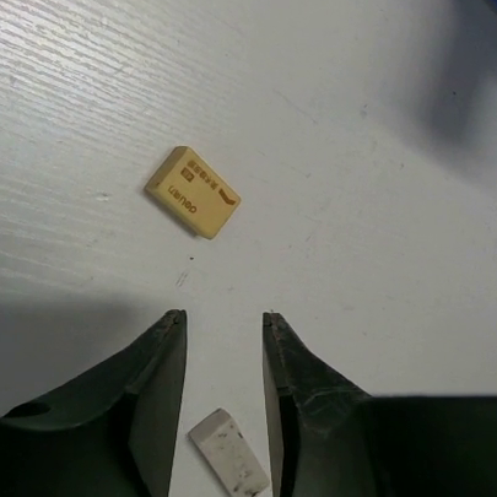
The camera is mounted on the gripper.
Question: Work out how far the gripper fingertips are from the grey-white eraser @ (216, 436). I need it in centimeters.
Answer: The grey-white eraser @ (216, 436) is 9.9 centimeters away.

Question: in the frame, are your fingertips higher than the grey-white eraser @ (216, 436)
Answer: Yes.

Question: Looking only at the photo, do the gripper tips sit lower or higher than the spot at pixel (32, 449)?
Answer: In the photo, the gripper tips appear higher than the spot at pixel (32, 449).

